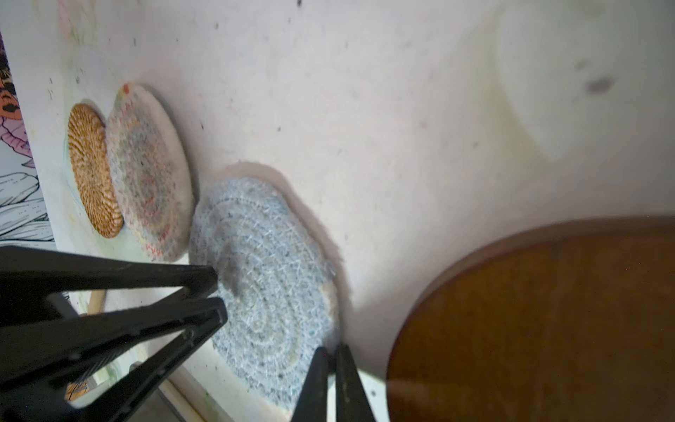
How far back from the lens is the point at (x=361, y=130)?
0.074 m
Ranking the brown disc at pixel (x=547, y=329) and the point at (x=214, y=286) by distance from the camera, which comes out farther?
The point at (x=214, y=286)
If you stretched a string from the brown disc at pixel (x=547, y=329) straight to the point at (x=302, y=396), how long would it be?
0.063 m
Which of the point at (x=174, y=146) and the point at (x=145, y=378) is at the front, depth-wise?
The point at (x=145, y=378)
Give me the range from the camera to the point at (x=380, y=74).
0.068 m
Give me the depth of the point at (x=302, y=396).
0.068 m
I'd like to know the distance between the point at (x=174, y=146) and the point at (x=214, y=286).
0.072 m
